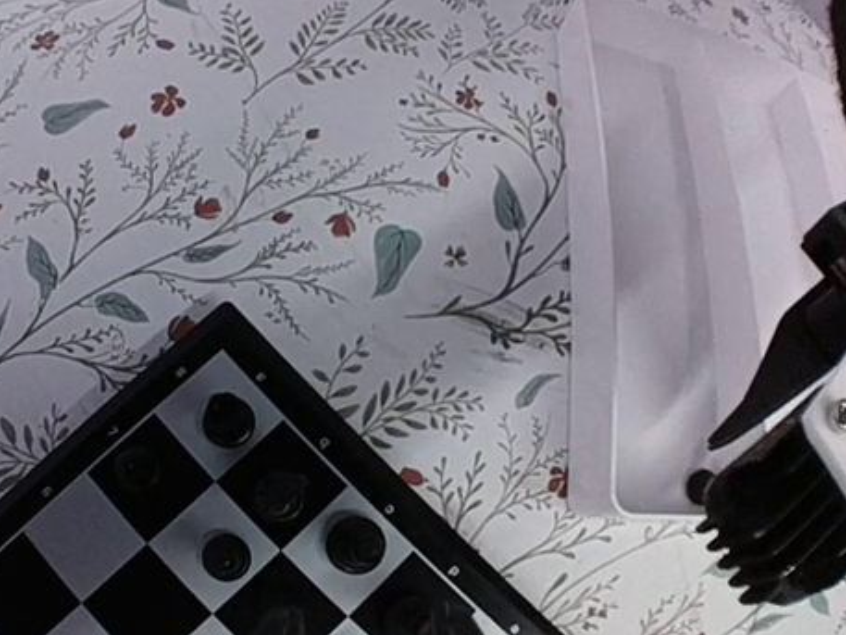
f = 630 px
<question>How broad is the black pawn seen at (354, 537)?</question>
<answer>0.8 in</answer>
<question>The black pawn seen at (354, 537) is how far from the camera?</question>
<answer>7.8 in</answer>
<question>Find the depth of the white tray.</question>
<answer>12.2 in</answer>
